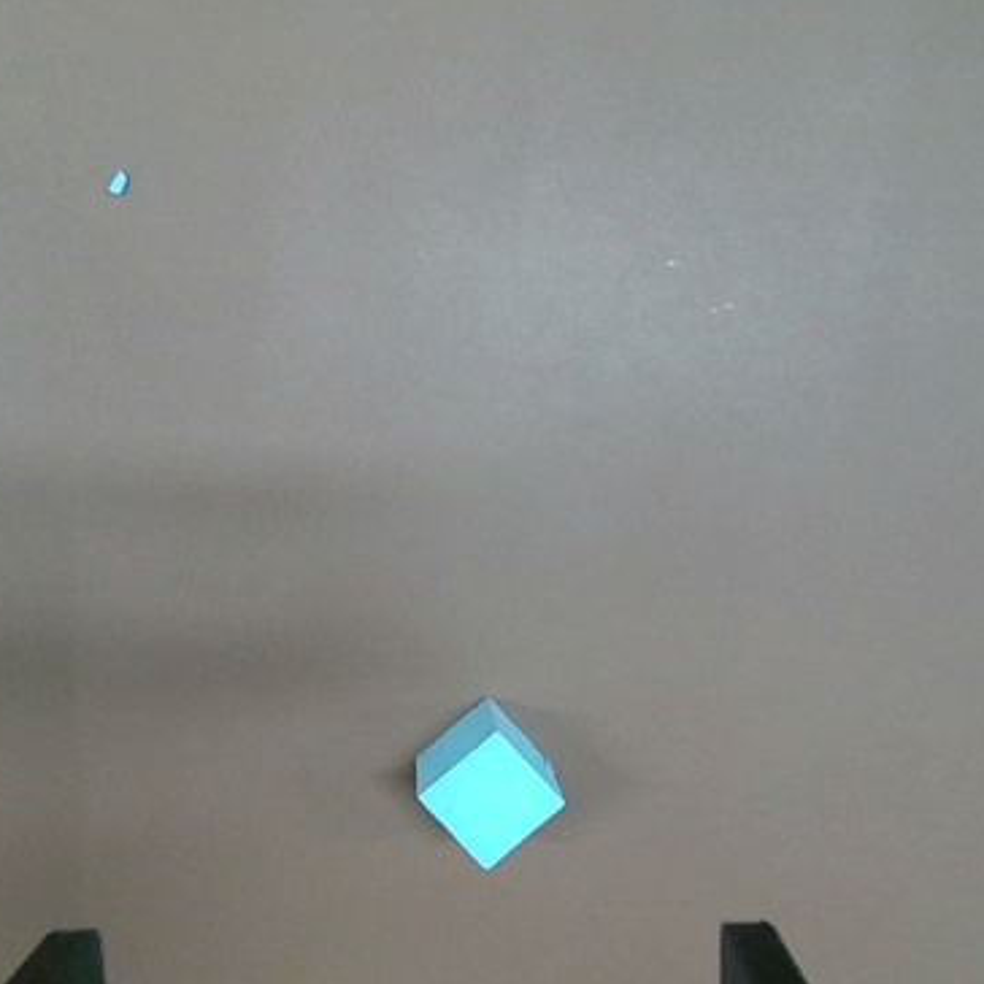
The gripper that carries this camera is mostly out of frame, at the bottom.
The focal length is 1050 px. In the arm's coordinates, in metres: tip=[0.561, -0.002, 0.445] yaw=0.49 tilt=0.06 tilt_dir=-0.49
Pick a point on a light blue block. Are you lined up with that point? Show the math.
Light blue block: pixel (487, 785)
Going straight down, the gripper lands at: (429, 530)
Error right in the image ~ 0.029 m
Error up in the image ~ -0.132 m
Image right, in the arm's axes = (cos(yaw), sin(yaw)) = (cos(0.49), sin(0.49)) = (0.882, 0.471)
Image up, in the arm's axes = (-sin(yaw), cos(yaw)) = (-0.471, 0.882)
Move = error right * image right + error up * image up = 0.029 * (0.882, 0.471) + (-0.132) * (-0.471, 0.882) = (0.088, -0.103) m
Target = tip + move = (0.561, -0.002) + (0.088, -0.103) = (0.649, -0.105) m
Distance to move = sqrt(0.088**2 + (-0.103)**2) = 0.135 m
Lined up (within 0.02 m)? 0.135 >= 0.02, so no
